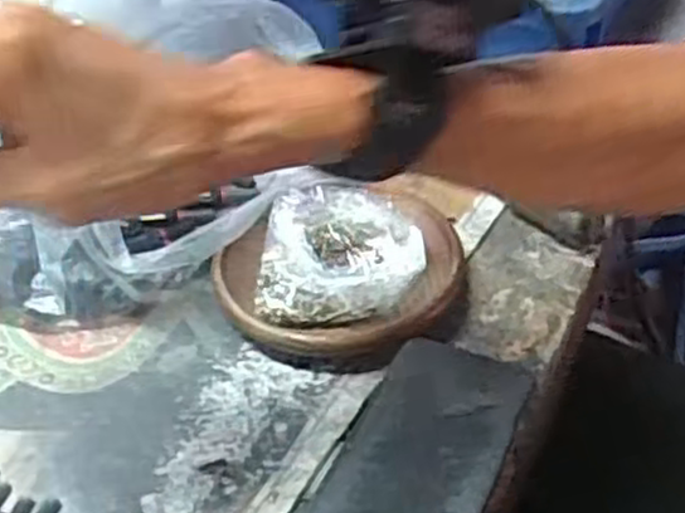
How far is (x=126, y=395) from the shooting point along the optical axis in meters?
0.406

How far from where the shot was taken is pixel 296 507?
0.353 m

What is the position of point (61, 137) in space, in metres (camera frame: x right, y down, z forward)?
(-0.080, -0.034, 0.263)

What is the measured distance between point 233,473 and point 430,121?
162 mm

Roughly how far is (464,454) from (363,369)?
0.216 ft

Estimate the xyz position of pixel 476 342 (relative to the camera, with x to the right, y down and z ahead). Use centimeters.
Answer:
(5.9, 3.8, 41.0)

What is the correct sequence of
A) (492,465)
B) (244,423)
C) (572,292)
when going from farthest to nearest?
(572,292) > (244,423) > (492,465)

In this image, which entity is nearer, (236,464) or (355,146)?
(355,146)

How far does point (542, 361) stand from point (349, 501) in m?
0.111

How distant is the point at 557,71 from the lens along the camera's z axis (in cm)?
32.9

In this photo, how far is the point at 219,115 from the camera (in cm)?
27.9

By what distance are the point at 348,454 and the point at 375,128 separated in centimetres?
13.2

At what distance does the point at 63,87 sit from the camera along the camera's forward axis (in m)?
0.257

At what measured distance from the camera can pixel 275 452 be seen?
374 millimetres

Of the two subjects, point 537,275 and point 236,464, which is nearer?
point 236,464

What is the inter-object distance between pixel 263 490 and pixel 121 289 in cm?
13.0

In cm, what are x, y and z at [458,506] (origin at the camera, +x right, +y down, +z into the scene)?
(4.2, 9.1, 33.7)

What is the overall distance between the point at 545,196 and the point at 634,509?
232mm

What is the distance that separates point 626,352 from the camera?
0.501m

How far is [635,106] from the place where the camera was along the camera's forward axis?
0.327 m

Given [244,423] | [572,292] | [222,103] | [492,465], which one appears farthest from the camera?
[572,292]

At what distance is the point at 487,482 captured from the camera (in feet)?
1.130
